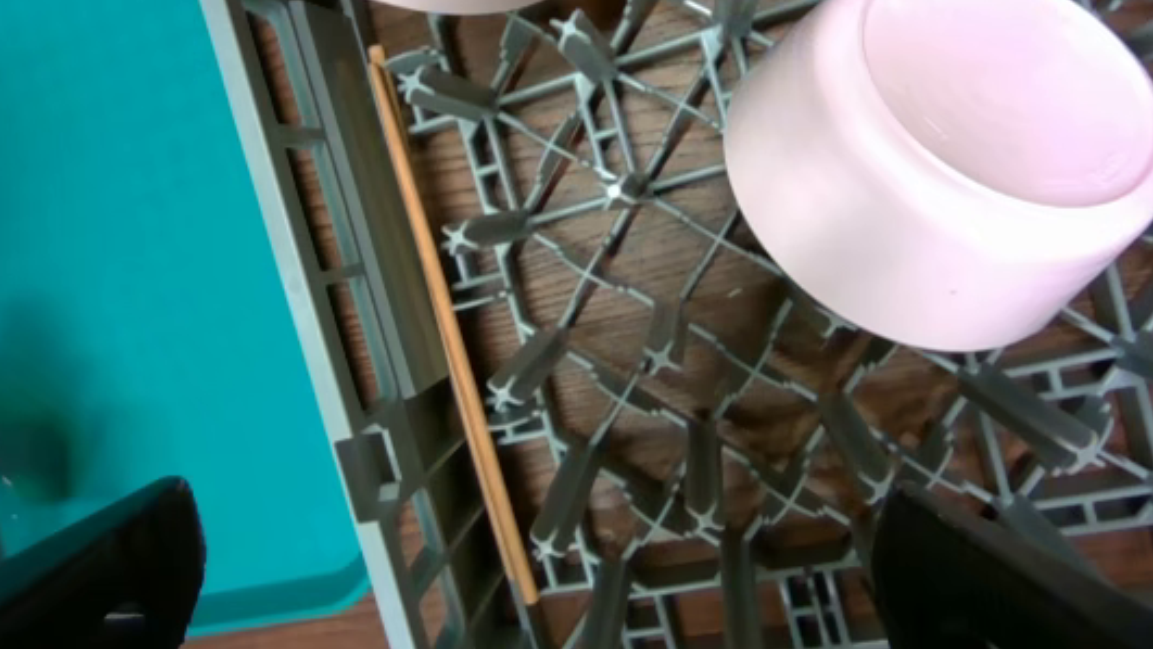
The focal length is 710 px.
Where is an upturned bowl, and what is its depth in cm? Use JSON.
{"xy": [954, 155], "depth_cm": 16.8}
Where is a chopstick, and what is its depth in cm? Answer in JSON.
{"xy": [450, 331], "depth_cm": 29.8}
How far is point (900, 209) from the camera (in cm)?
17.0
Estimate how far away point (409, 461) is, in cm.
26.5
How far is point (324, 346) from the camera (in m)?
0.23
